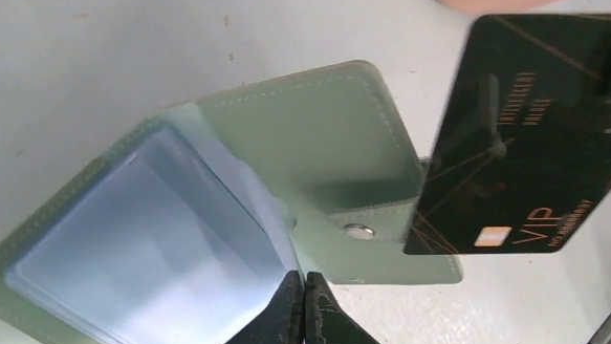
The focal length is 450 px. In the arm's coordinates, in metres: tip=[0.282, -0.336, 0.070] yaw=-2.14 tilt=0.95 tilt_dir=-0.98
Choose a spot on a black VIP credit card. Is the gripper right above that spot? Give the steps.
Black VIP credit card: pixel (540, 145)
Where the gripper would land: (244, 262)
Gap right in the picture ≈ 0.033 m
Gap up in the picture ≈ 0.039 m
Picture right, in the arm's axes = (cos(yaw), sin(yaw)) = (cos(-2.14), sin(-2.14)) = (-0.539, -0.842)
Picture up, in the arm's axes = (-sin(yaw), cos(yaw)) = (0.842, -0.539)
Move = gap right × picture right + gap up × picture up = 0.033 × (-0.539, -0.842) + 0.039 × (0.842, -0.539) = (0.015, -0.049) m
Goal = tip + move = (0.282, -0.336) + (0.015, -0.049) = (0.297, -0.385) m
Distance to move = √(0.015² + (-0.049)²) = 0.051 m
Lined up (within 0.02 m)? 0.051 ≥ 0.02, so no
